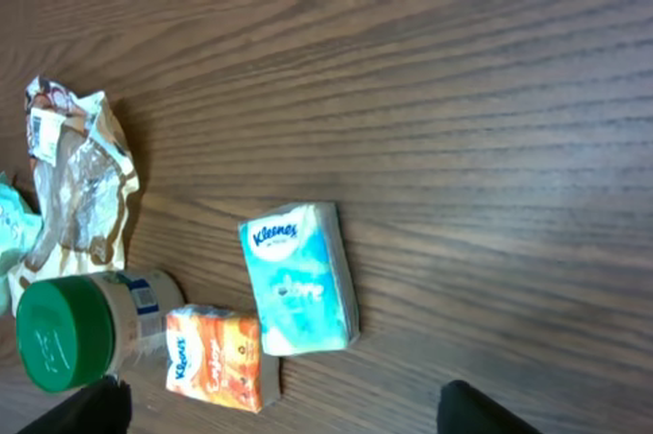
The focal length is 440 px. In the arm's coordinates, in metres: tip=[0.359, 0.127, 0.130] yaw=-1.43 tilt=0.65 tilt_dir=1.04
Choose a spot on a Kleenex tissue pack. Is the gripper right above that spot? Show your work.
Kleenex tissue pack: at (292, 237)
Where the gripper would land: (438, 302)
Gap right in the picture ≈ -0.066 m
Gap up in the picture ≈ 0.031 m
Picture right, in the arm's axes = (cos(yaw), sin(yaw)) = (cos(-1.43), sin(-1.43)) = (0.140, -0.990)
Picture up, in the arm's axes = (-sin(yaw), cos(yaw)) = (0.990, 0.140)
Move = gap right · picture right + gap up · picture up = -0.066 · (0.140, -0.990) + 0.031 · (0.990, 0.140) = (0.021, 0.070) m
Goal = tip + move = (0.359, 0.127) + (0.021, 0.070) = (0.380, 0.197) m
Length of the move = √(0.021² + 0.070²) = 0.073 m
Lined up (within 0.02 m)? 0.073 ≥ 0.02, so no
